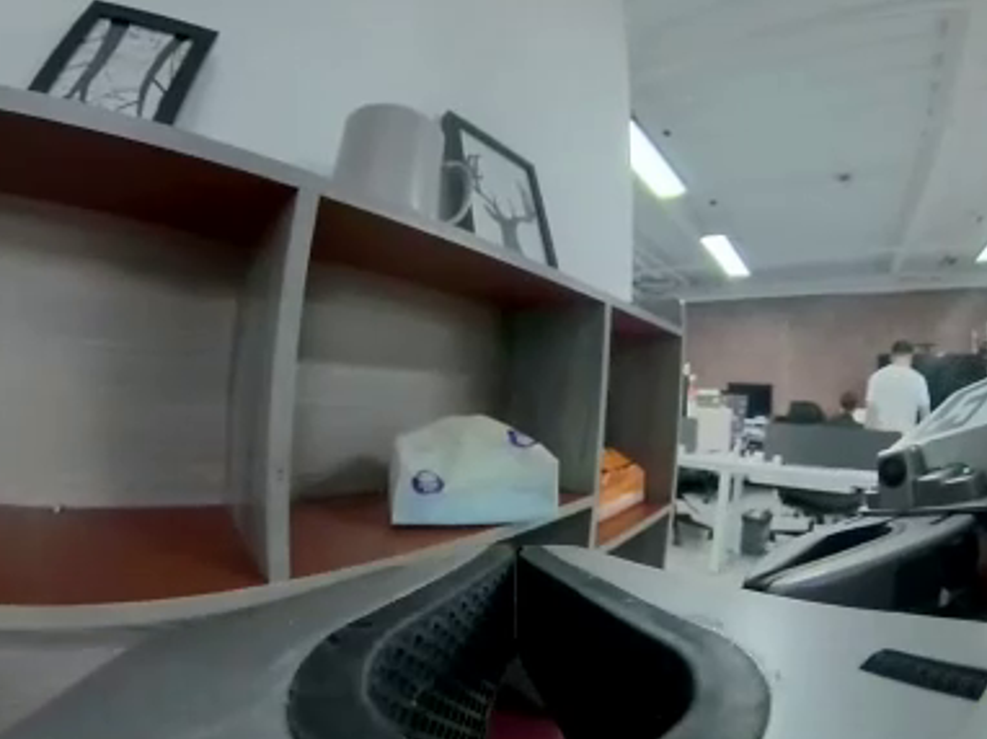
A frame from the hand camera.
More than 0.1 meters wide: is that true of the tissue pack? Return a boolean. False
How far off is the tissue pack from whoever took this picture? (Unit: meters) ~0.282 meters.
